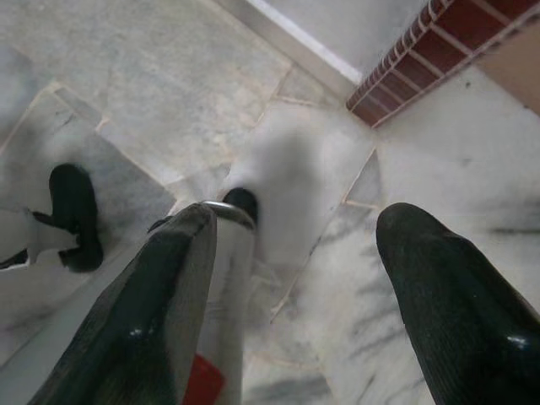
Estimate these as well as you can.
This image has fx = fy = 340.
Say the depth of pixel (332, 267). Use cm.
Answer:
62.9 cm
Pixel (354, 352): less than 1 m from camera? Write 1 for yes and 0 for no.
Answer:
1
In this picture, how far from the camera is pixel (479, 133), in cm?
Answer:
62.6 cm
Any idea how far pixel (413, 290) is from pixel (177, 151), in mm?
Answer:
587 mm
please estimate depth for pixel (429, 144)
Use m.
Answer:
0.626 m
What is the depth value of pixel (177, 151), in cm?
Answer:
62.0 cm
